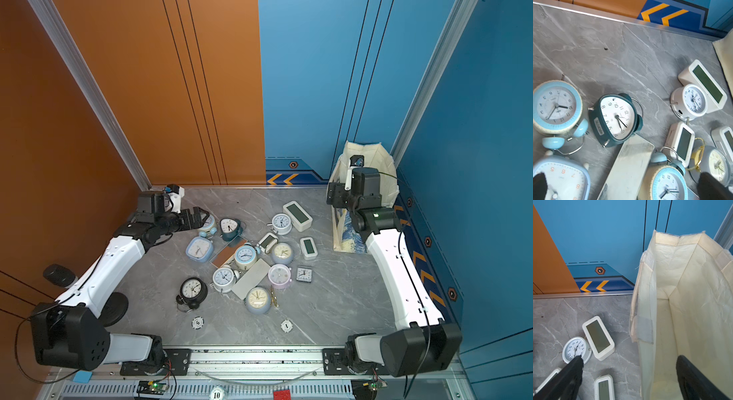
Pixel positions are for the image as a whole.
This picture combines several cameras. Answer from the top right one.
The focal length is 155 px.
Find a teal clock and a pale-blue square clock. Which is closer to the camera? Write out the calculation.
Teal clock: pixel (615, 120), depth ~ 28.7 cm
Pale-blue square clock: pixel (572, 187), depth ~ 23.2 cm
Compare the depths: 23.2 < 28.7
Closer to the camera: pale-blue square clock
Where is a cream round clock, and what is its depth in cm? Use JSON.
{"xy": [668, 194], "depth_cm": 28.1}
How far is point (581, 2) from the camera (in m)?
0.427
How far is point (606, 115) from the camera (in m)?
0.283
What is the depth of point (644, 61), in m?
0.428
